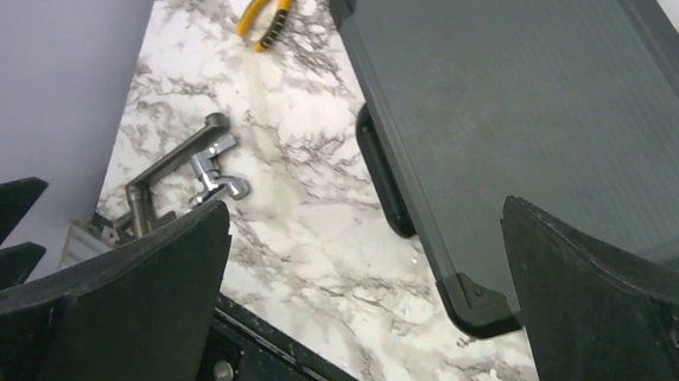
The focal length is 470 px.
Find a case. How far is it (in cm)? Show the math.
Position in the image: (526, 71)
Endpoints: (385, 160), (677, 33)
Size in pixels = sqrt((677 - 385)**2 + (160 - 33)**2) = 318 px
Actual size ~ 21.4 cm
Depth = focal length * actual size / size in pixels = 470 * 21.4 / 318 = 31.6 cm
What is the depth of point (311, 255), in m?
0.507
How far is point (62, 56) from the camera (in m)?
0.651
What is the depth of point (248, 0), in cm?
59.2
